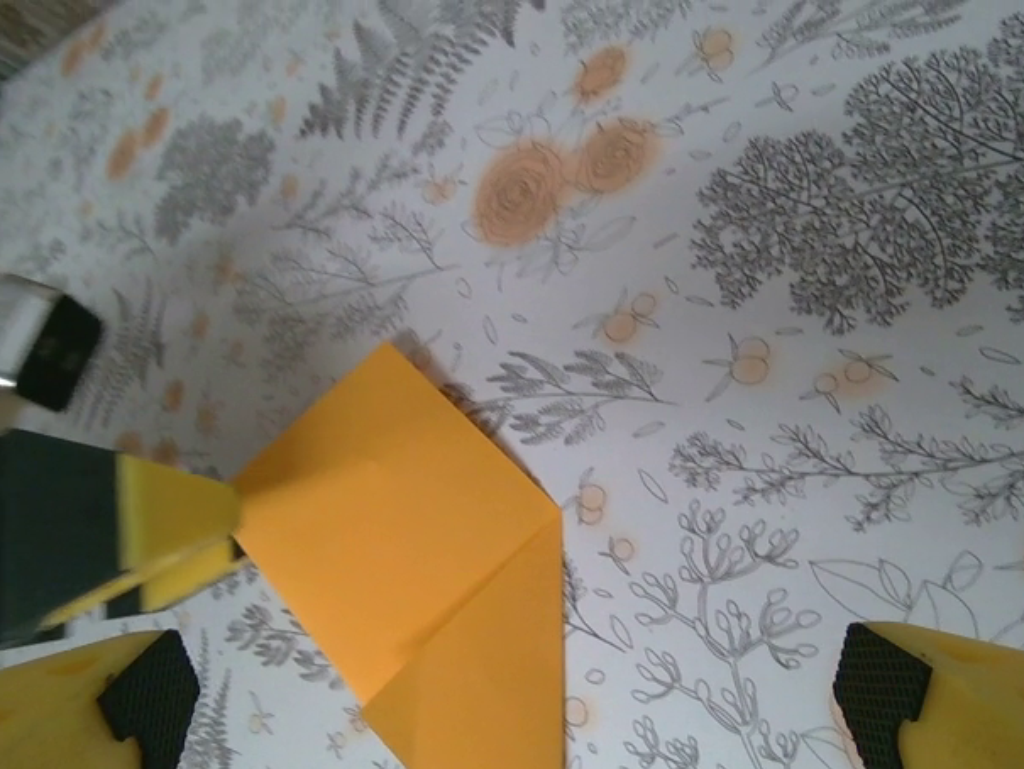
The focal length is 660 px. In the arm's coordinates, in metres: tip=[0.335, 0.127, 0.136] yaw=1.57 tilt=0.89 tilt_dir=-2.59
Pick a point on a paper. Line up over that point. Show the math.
Paper: pixel (408, 542)
Spot straight below the gripper: (741, 622)
Gap right in the picture ≈ -0.112 m
Gap up in the picture ≈ 0.028 m
Picture right, in the arm's axes = (cos(yaw), sin(yaw)) = (cos(1.57), sin(1.57)) = (0.001, 1.000)
Picture up, in the arm's axes = (-sin(yaw), cos(yaw)) = (-1.000, 0.001)
Move = gap right × picture right + gap up × picture up = -0.112 × (0.001, 1.000) + 0.028 × (-1.000, 0.001) = (-0.028, -0.112) m
New position = tip + move = (0.335, 0.127) + (-0.028, -0.112) = (0.307, 0.015) m
Distance to move = √((-0.028)² + (-0.112)²) = 0.115 m
Already lined up (within 0.02 m)? 0.115 ≥ 0.02, so no
